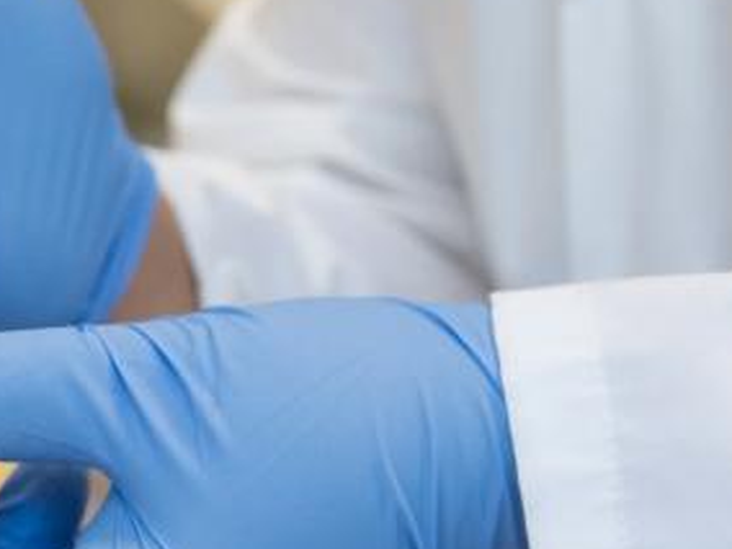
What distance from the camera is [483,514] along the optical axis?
59cm

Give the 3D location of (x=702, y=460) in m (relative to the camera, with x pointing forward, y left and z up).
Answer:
(0.58, -0.10, -0.05)

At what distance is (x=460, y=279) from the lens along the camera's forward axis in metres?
1.17

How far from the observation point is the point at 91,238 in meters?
0.86

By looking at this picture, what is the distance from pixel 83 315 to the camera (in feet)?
2.84

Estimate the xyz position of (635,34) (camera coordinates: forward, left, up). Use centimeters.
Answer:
(93, -12, 11)

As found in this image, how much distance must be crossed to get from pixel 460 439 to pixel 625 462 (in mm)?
47

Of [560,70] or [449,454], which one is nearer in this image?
[449,454]

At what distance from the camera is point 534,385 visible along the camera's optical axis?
23.0 inches

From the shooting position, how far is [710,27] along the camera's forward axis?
912 mm

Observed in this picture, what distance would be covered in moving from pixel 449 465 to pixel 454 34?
0.51m

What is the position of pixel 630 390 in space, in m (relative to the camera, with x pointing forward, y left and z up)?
(0.59, -0.08, -0.03)

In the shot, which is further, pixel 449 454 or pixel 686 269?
pixel 686 269

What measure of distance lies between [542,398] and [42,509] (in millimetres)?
169

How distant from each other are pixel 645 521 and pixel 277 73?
2.27 feet

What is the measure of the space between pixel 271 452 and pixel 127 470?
4 cm

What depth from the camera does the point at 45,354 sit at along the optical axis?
0.55 m

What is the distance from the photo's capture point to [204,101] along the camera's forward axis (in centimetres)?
127

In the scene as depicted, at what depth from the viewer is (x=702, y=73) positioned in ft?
3.01

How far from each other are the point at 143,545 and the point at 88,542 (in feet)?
0.05
